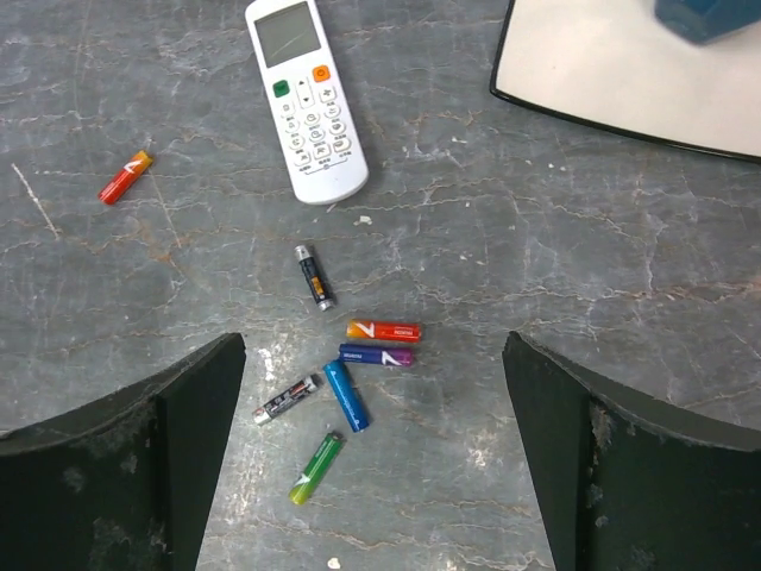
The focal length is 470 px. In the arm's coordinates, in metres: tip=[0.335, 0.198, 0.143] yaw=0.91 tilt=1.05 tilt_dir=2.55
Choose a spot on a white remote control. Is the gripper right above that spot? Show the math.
White remote control: at (326, 161)
Where the gripper would land: (398, 352)
Error right in the image: about -0.040 m
Error up in the image: about 0.111 m
Image right, in the arm's axes = (cos(yaw), sin(yaw)) = (cos(0.91), sin(0.91)) = (0.614, 0.790)
Image up, in the arm's axes = (-sin(yaw), cos(yaw)) = (-0.790, 0.614)
Move = error right * image right + error up * image up = -0.040 * (0.614, 0.790) + 0.111 * (-0.790, 0.614) = (-0.112, 0.037) m
New position = tip + move = (0.335, 0.198) + (-0.112, 0.037) = (0.223, 0.235) m
Distance to move = sqrt((-0.112)^2 + 0.037^2) = 0.118 m
Lined up (within 0.02 m)? 0.118 >= 0.02, so no
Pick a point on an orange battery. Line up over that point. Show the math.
Orange battery: at (140, 161)
Where the gripper would land: (398, 352)
Error right in the image: about -0.167 m
Error up in the image: about 0.126 m
Image right, in the arm's axes = (cos(yaw), sin(yaw)) = (cos(0.91), sin(0.91)) = (0.614, 0.790)
Image up, in the arm's axes = (-sin(yaw), cos(yaw)) = (-0.790, 0.614)
Move = error right * image right + error up * image up = -0.167 * (0.614, 0.790) + 0.126 * (-0.790, 0.614) = (-0.202, -0.055) m
New position = tip + move = (0.335, 0.198) + (-0.202, -0.055) = (0.133, 0.143) m
Distance to move = sqrt((-0.202)^2 + (-0.055)^2) = 0.209 m
Lined up already (within 0.02 m)? 0.209 >= 0.02, so no
